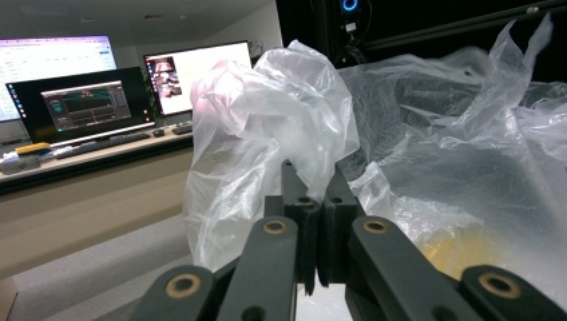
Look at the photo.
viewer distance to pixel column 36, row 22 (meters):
3.50
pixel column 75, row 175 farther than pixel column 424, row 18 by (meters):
0.22
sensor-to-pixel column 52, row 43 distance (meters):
3.50
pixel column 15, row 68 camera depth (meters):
2.92
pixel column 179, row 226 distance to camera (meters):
2.18
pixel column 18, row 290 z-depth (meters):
1.66
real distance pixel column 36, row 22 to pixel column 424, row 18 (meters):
4.43
